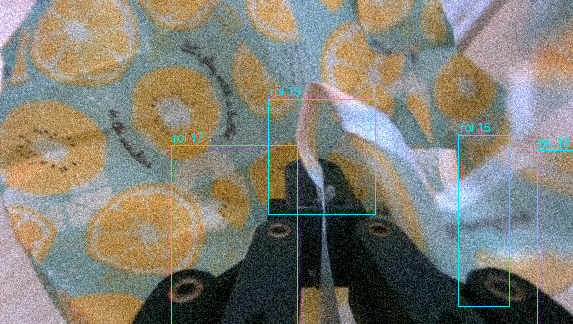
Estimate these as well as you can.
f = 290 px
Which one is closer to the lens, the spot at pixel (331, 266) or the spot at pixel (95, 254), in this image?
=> the spot at pixel (331, 266)
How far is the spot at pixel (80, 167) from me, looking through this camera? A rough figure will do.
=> 17 centimetres
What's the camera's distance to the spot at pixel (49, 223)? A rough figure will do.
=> 15 centimetres
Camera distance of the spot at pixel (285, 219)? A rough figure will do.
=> 8 centimetres
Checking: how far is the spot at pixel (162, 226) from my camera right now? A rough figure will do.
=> 17 centimetres
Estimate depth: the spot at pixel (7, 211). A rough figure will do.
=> 15 centimetres
